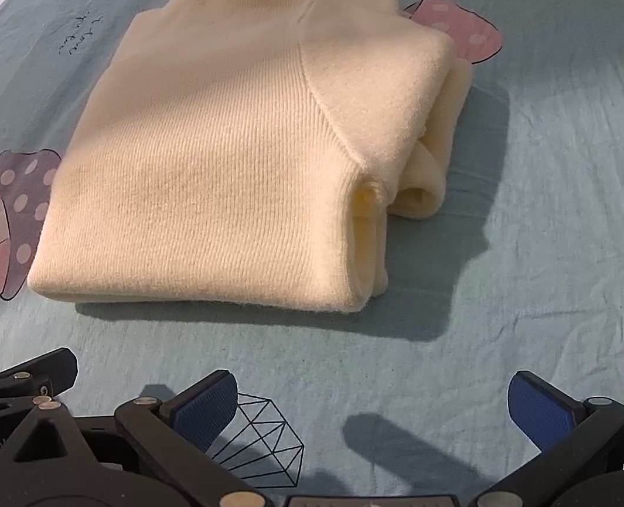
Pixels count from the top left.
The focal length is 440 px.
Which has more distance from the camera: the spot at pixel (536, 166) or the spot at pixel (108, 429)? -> The spot at pixel (536, 166)
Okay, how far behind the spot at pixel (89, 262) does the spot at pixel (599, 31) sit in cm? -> About 8.7 cm
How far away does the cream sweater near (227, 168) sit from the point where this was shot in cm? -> About 20.7 cm
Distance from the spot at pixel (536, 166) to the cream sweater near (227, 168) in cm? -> About 17.8 cm
